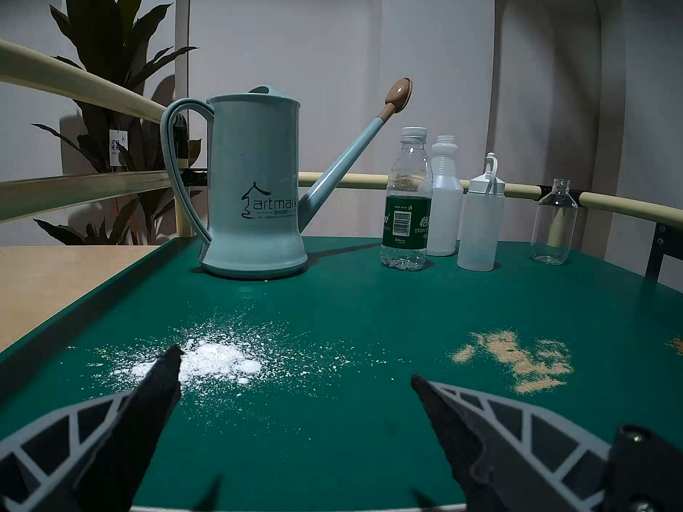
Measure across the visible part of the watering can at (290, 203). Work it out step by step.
Real span ≈ 20.2 cm
Edges: (285, 94), (294, 271)
Span in pixels = √((294 − 285)² + (271 − 94)²) = 177 px
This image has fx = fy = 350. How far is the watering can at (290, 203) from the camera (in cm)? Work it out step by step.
Depth = focal length × real span / span in pixels = 350 × 20.2 / 177 = 39.9 cm
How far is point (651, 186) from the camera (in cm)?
156.9
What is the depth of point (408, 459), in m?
0.162
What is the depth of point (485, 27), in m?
1.311
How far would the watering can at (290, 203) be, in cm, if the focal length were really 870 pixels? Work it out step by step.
Depth = focal length × real span / span in pixels = 870 × 20.2 / 177 = 99.3 cm
